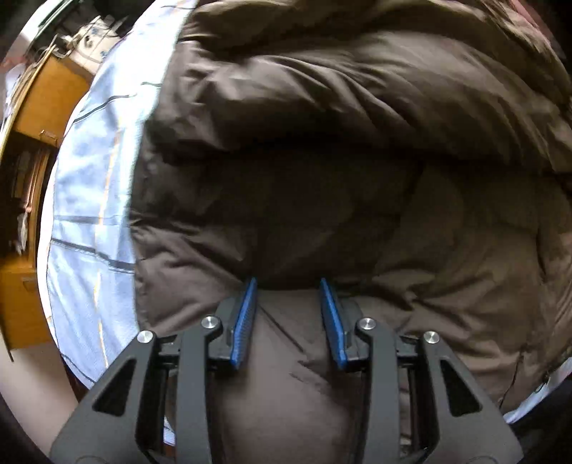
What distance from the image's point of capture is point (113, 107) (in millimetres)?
128

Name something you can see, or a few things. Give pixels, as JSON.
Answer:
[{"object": "pale blue striped bedsheet", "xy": [89, 178]}]

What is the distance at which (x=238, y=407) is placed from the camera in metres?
0.07

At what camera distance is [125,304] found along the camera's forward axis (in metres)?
0.11

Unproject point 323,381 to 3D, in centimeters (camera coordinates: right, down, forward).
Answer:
(1.7, 6.8, 7.9)

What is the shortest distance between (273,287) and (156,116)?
0.11 m

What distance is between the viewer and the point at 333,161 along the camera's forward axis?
0.323ft

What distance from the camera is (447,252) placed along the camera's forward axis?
0.297ft

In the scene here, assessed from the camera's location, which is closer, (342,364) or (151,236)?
(342,364)

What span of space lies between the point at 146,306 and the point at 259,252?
7.0 cm

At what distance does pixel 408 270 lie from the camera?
94mm

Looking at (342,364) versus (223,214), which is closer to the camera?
(342,364)

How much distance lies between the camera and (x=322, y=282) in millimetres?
103

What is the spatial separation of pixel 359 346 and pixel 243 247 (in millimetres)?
70

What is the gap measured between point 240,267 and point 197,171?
2.13 inches

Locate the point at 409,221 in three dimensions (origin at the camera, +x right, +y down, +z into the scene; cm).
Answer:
(6.1, -0.3, 9.6)

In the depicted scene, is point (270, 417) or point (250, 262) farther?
point (250, 262)

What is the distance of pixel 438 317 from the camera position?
86 millimetres
